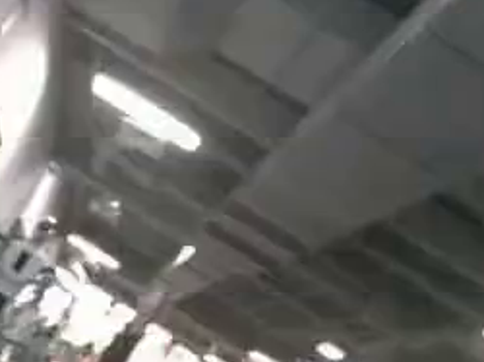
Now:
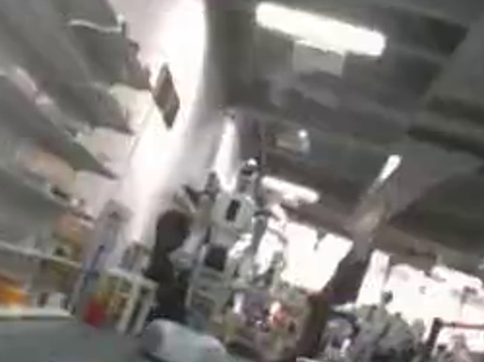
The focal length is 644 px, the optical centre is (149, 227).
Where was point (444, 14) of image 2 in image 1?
[252, 133]
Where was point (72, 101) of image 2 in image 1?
out of view
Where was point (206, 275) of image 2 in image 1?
out of view
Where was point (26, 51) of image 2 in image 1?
out of view
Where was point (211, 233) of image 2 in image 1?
out of view
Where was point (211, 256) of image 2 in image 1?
out of view
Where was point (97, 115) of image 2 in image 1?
out of view
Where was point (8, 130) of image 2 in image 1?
out of view
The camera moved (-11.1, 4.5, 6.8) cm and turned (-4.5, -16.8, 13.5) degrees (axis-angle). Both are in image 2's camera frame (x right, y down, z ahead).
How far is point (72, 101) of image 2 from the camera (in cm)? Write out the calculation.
In image 1: out of view, so can't triangulate
Depth by eye ≈ 367.0 cm
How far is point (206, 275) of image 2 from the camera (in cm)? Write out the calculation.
In image 1: out of view, so can't triangulate
Depth by eye ≈ 460.5 cm
